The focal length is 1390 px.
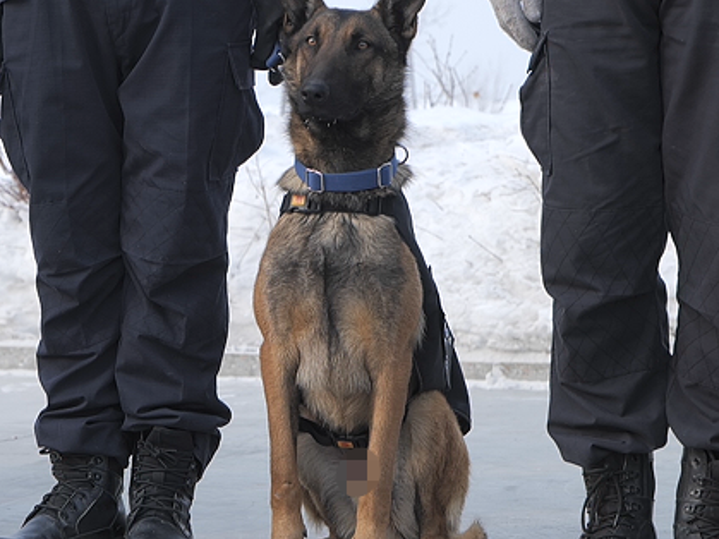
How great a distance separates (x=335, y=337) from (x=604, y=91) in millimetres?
791

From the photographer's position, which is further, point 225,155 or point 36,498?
point 36,498

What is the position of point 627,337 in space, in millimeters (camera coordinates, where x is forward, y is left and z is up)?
(2948, -556, -140)

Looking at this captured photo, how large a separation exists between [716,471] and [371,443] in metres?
0.73

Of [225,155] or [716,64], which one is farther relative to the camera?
[225,155]

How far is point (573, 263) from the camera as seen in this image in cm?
294

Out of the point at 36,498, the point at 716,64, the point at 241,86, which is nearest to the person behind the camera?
the point at 716,64

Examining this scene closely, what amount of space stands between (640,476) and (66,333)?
134 centimetres

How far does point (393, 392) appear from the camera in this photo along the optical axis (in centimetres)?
309

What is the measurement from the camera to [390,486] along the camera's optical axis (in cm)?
312

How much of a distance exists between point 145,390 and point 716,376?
128 cm

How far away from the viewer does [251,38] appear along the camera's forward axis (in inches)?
131

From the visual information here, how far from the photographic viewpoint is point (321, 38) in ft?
10.6

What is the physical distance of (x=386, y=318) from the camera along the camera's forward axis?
3.08 m

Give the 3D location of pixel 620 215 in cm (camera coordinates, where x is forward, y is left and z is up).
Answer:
(291, -54, 11)

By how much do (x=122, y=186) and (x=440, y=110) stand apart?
244 inches

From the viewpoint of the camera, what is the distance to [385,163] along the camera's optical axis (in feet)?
10.8

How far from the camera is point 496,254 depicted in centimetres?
716

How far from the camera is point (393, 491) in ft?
10.5

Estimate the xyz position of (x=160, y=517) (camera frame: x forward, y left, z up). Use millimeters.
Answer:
(3193, 459, -571)

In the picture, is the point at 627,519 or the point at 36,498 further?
the point at 36,498

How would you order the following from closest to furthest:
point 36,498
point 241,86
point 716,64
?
point 716,64 → point 241,86 → point 36,498

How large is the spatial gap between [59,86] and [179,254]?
479 millimetres
